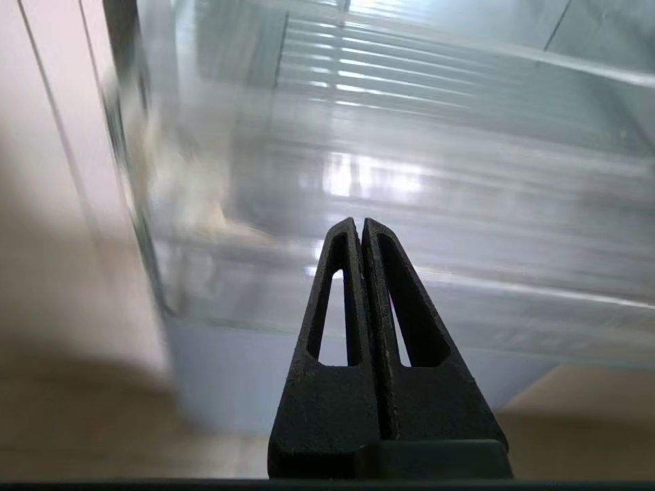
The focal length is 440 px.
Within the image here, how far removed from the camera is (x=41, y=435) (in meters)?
0.931

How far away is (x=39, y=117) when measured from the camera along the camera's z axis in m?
0.458

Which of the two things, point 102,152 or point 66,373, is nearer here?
point 102,152

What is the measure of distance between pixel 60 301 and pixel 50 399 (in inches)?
15.14

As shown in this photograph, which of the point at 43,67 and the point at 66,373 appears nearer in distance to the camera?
the point at 43,67

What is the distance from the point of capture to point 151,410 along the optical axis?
99.7 cm

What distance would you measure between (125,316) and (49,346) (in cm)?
23.9

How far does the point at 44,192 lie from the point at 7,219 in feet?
0.299

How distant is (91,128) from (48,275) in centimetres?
32.6

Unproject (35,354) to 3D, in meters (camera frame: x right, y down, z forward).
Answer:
(-0.607, 0.228, 0.907)

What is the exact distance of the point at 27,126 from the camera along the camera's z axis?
467 millimetres

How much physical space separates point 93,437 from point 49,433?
9.3 cm

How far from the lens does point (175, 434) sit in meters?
0.986

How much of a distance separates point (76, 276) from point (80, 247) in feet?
0.271

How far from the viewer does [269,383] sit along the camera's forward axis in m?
0.762

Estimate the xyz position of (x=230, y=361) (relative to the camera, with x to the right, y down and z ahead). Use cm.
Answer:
(-15.5, 18.5, 70.4)

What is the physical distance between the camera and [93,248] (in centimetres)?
62.5

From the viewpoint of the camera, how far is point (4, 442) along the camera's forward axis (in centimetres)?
91.3

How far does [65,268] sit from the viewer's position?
66.1 cm

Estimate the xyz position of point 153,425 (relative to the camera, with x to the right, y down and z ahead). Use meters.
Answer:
(-0.389, 0.401, 0.978)
